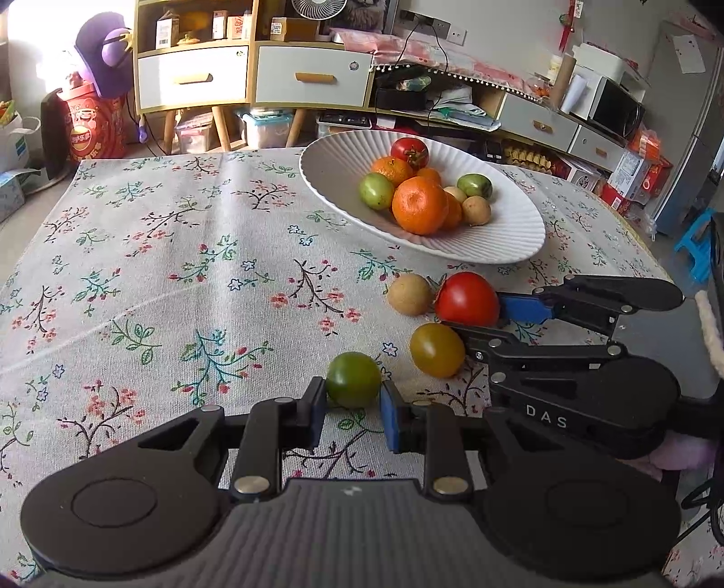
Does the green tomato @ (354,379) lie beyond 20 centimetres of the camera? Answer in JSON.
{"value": false}
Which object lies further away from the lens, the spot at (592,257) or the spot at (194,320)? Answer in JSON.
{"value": "spot at (592,257)"}
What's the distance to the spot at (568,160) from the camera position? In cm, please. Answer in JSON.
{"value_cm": 127.4}
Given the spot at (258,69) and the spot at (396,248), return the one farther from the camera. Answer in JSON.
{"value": "spot at (258,69)"}
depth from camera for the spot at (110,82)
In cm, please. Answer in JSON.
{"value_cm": 68.3}
